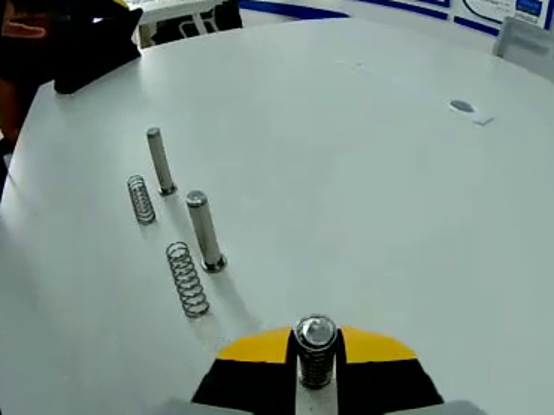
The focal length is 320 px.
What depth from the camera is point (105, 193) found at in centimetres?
26.2

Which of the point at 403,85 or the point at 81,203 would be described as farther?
the point at 403,85

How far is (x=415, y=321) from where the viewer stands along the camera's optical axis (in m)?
0.16

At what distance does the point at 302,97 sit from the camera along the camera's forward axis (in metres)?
0.40

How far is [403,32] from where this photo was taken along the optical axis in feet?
2.72

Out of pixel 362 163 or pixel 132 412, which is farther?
pixel 362 163

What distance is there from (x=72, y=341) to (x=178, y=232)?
0.371 feet

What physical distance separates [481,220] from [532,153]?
0.612 feet

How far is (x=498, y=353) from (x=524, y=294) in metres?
0.06

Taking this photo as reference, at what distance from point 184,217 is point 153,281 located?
0.06 m

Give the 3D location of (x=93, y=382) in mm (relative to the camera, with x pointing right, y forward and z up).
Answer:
(-108, 137, -101)

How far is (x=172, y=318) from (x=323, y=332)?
0.10 m

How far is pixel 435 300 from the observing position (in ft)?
0.56

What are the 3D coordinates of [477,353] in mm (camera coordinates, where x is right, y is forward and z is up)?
(111, 141, -88)

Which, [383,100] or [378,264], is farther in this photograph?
[383,100]

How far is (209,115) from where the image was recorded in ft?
1.21

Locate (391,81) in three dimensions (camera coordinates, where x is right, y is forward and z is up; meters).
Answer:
(0.184, 0.458, 0.205)

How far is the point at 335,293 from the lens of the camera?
183 mm

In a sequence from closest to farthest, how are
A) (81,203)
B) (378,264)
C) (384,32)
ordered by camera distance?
(378,264), (81,203), (384,32)

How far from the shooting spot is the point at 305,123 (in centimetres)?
34.5

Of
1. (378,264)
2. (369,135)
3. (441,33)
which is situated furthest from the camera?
(441,33)

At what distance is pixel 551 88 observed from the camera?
1.753ft

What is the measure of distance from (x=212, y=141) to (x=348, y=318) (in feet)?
0.75
